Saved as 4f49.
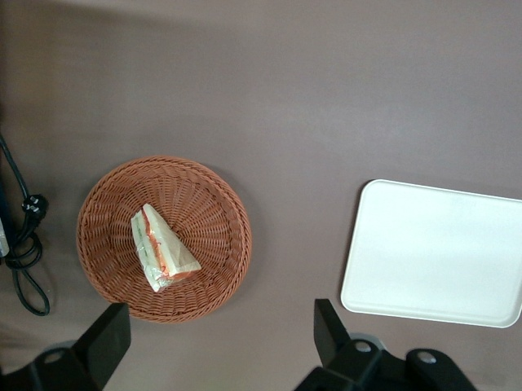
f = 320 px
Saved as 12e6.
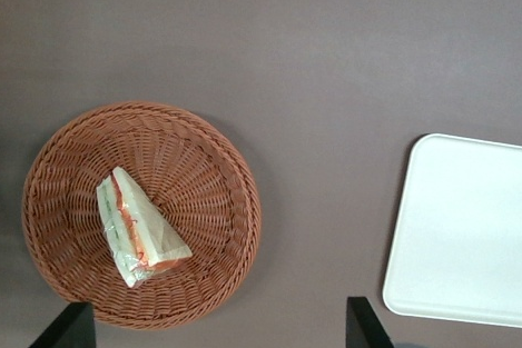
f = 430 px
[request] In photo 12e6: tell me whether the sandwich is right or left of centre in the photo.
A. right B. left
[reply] B
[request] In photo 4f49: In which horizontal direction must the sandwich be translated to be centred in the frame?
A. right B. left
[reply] A
